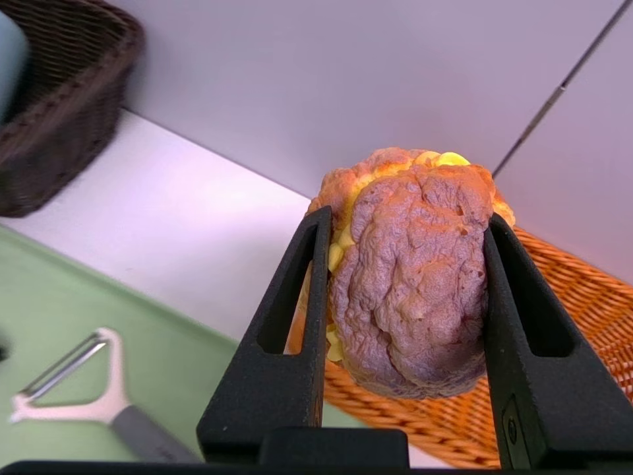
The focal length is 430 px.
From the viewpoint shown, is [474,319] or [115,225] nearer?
[474,319]

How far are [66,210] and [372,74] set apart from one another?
10.64 inches

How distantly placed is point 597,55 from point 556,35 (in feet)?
0.09

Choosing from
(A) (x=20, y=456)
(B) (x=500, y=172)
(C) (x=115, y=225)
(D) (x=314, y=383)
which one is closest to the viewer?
(D) (x=314, y=383)

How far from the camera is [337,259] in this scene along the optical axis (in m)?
0.10

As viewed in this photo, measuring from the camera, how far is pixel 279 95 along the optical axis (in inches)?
13.83

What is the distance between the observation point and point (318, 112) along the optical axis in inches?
13.66

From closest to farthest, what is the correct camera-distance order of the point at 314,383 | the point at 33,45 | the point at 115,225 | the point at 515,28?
1. the point at 314,383
2. the point at 515,28
3. the point at 115,225
4. the point at 33,45

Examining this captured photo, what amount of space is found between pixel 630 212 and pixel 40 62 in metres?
0.51

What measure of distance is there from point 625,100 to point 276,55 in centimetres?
23.9

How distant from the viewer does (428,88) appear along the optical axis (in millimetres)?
292

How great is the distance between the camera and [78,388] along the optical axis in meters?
0.29

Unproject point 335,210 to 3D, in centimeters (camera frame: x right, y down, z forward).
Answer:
(0.5, -0.7, 11.3)

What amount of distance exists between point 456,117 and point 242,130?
0.20 meters

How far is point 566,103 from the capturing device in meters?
0.26

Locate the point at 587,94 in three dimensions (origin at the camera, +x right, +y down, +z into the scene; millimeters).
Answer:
(169, -90, 250)

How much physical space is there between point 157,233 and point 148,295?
0.193 ft

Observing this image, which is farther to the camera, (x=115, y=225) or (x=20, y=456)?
(x=115, y=225)

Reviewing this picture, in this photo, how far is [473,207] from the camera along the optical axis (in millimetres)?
97

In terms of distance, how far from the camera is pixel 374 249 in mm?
96

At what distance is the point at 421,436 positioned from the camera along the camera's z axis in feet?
0.76

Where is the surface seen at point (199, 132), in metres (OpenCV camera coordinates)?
(-0.111, -0.100, 0.425)

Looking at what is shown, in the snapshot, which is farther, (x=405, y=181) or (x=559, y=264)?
(x=559, y=264)
